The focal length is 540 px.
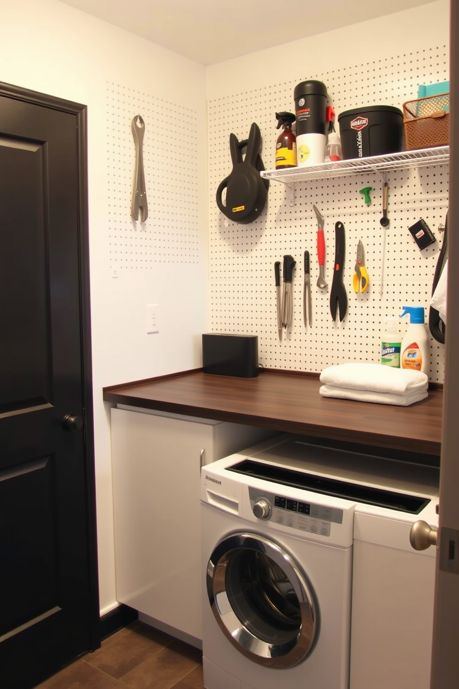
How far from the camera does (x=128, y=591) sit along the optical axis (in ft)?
7.25

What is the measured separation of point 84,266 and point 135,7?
971 millimetres

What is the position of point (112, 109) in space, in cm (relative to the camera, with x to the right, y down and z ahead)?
(-46, -92, 214)

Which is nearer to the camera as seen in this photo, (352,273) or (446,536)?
(446,536)

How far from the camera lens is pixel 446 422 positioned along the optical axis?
64 cm

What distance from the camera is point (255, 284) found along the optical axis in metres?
2.57

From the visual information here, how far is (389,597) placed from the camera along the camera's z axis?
1394mm

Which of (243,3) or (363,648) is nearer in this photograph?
(363,648)

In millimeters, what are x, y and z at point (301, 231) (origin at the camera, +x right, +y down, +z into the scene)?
(317, -498, 2398)

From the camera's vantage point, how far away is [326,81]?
2258mm

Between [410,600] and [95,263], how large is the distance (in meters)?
1.55

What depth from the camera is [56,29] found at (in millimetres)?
1921

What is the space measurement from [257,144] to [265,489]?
62.1 inches

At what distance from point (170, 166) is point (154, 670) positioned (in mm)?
2041

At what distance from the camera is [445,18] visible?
1970mm

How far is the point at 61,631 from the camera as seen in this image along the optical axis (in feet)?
6.61

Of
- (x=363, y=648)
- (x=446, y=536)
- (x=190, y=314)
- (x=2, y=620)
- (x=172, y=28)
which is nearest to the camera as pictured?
(x=446, y=536)

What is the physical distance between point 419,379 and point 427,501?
0.53 m

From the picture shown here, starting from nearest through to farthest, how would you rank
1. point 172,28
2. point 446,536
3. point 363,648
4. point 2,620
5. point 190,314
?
point 446,536 < point 363,648 < point 2,620 < point 172,28 < point 190,314

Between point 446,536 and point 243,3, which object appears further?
point 243,3

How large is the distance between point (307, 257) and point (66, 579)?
161 centimetres

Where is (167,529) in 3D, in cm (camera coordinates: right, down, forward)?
(-23, 69, 205)

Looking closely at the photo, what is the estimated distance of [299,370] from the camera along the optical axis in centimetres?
247
